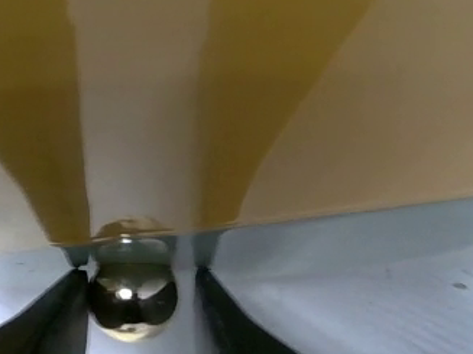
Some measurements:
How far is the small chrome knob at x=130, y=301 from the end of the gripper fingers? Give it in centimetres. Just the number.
1.5
